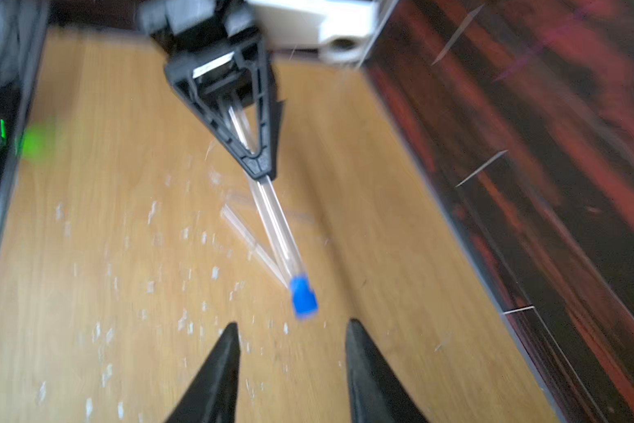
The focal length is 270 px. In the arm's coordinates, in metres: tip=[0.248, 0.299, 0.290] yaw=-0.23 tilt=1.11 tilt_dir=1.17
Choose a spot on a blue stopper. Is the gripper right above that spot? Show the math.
Blue stopper: at (304, 299)
Spot straight below the gripper: (205, 373)
Offset right in the image: about 0.033 m
Offset up in the image: about 0.028 m
Image right, in the arm's axes = (cos(yaw), sin(yaw)) = (cos(-0.23), sin(-0.23)) = (0.974, -0.228)
Image up, in the arm's axes = (-sin(yaw), cos(yaw)) = (0.228, 0.974)
Move = offset right * image right + offset up * image up = 0.033 * (0.974, -0.228) + 0.028 * (0.228, 0.974) = (0.039, 0.020) m
Target = tip + move = (0.248, 0.299) + (0.039, 0.020) = (0.287, 0.319) m
Distance to move = sqrt(0.039^2 + 0.020^2) = 0.044 m
Lined up (within 0.02 m)? 0.044 >= 0.02, so no
